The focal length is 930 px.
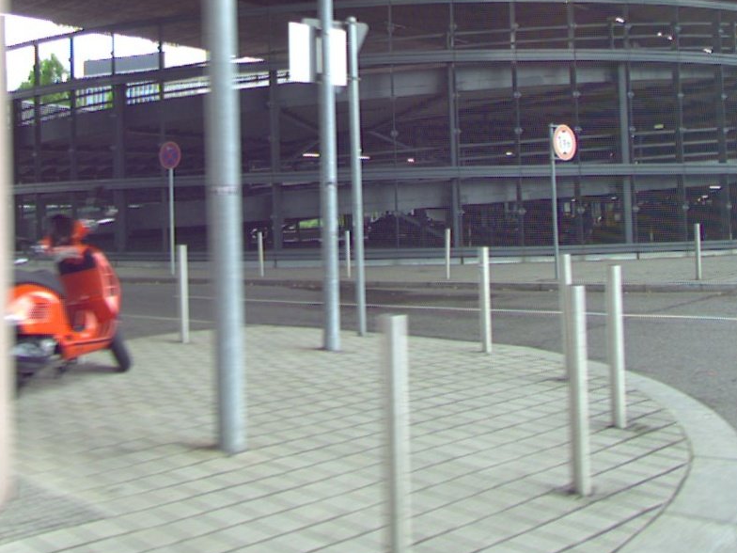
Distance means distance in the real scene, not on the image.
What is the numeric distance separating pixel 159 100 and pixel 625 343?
1564cm

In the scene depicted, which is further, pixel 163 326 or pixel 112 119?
pixel 112 119

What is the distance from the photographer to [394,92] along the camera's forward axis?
2189 centimetres

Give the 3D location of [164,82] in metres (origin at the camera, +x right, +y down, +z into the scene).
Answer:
(-4.98, -4.60, 22.40)

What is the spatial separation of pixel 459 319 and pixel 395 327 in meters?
1.15

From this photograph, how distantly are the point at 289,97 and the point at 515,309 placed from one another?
1087cm

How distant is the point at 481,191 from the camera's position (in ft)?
74.4

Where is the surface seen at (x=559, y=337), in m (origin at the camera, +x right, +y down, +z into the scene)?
(1.88, 0.56, 10.30)

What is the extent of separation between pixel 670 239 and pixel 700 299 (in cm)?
1020

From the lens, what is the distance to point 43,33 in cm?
2357

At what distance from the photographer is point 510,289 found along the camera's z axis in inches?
648

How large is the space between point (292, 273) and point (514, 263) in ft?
15.3

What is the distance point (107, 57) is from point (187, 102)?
8.09 ft

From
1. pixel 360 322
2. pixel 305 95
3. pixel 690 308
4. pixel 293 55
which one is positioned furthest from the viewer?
pixel 305 95

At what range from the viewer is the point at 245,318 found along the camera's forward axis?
12104 millimetres

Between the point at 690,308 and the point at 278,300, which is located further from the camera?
the point at 278,300

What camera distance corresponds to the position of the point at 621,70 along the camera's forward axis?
2347cm

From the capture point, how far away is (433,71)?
22.4m

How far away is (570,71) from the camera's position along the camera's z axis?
2310 centimetres

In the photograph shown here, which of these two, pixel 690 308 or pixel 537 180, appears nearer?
pixel 690 308

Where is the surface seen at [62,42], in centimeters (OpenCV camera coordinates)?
(-802, -590, 2332)

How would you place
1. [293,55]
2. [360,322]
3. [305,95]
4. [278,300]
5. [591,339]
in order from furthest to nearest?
[305,95] → [278,300] → [360,322] → [591,339] → [293,55]

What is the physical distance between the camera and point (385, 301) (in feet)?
47.4
